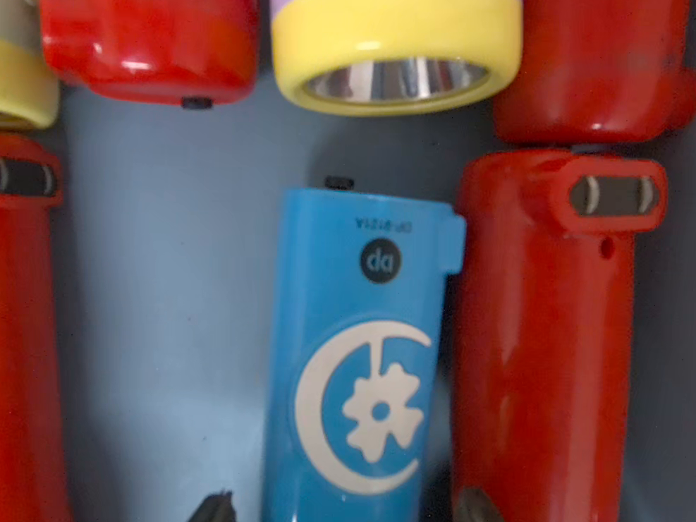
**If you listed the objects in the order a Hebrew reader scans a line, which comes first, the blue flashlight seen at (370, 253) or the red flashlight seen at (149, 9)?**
the blue flashlight

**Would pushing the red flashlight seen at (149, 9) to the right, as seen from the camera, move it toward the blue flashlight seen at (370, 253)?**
yes

